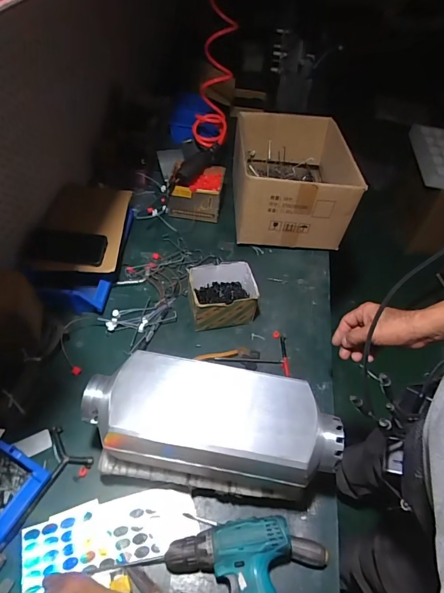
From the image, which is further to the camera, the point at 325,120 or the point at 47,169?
the point at 325,120

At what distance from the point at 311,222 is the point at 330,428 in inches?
21.99

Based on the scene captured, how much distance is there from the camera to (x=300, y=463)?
482 millimetres

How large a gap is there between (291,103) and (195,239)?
0.896 metres

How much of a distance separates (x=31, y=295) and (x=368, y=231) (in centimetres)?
198.1

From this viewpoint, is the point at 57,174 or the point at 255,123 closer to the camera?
the point at 57,174

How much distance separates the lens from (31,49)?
815 mm

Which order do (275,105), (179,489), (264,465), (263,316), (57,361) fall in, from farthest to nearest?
(275,105), (263,316), (57,361), (179,489), (264,465)

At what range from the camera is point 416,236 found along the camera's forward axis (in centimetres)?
205.8

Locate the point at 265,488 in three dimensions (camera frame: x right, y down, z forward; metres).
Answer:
(0.068, 0.300, 0.570)

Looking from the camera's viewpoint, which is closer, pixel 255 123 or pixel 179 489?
pixel 179 489

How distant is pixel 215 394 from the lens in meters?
0.531

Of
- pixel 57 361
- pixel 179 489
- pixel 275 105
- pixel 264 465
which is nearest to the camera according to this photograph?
pixel 264 465

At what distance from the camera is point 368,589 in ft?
2.406

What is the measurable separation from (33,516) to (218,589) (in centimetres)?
30.9

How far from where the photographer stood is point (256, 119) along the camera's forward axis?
1.099 metres

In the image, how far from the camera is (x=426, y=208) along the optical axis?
2.158 metres

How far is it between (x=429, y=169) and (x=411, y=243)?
1.301 feet

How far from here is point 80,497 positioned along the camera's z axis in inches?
23.79

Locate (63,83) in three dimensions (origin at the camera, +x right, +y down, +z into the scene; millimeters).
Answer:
(-408, -549, 941)

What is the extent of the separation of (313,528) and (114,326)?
535 mm

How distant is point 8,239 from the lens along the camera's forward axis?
2.673 ft

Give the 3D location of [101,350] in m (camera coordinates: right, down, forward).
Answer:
(-0.257, 0.114, 0.775)
